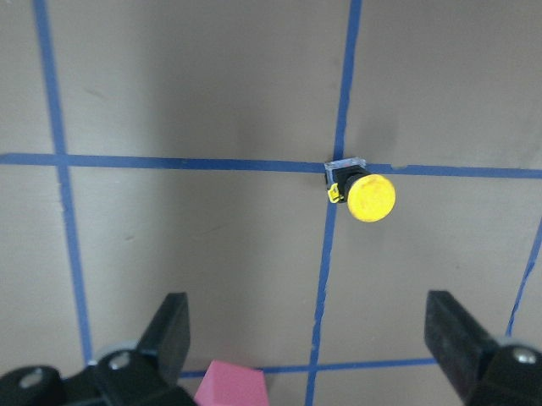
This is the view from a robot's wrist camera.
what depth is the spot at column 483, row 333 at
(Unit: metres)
The spot at column 483, row 333 sits about 0.110 m away.
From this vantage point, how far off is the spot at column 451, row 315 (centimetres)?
It's 12.2 cm away.
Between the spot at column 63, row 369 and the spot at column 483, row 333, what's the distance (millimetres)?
Approximately 427 mm.
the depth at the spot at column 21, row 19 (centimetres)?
Its depth is about 29.2 cm.
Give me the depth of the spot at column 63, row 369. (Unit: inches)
I'd say 16.0 in.
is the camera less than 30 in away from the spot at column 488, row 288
Yes
